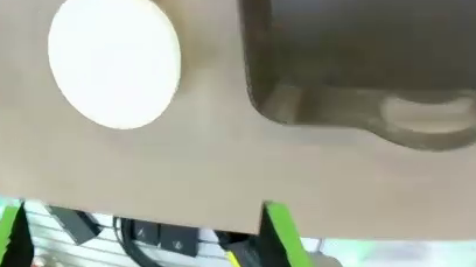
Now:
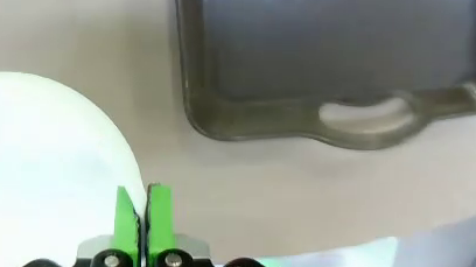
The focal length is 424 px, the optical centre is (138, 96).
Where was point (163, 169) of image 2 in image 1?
[234, 143]
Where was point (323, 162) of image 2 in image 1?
[390, 152]
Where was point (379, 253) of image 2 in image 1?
[467, 254]
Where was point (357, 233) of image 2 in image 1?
[424, 229]
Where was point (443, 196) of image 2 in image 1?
out of view
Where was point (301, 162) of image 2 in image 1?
[368, 149]
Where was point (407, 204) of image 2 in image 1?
out of view
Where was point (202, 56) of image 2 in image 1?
[270, 41]
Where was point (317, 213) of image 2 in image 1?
[384, 203]
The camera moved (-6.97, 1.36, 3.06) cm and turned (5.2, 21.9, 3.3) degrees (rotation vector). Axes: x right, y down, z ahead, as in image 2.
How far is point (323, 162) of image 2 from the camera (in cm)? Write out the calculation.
Same point in image 1: (390, 152)
Lens distortion: too large to triangulate
Estimated depth ≈ 32.3 cm
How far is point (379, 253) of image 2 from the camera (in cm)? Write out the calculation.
Same point in image 1: (467, 254)
Lens distortion: too large to triangulate
Estimated depth ≈ 49.2 cm
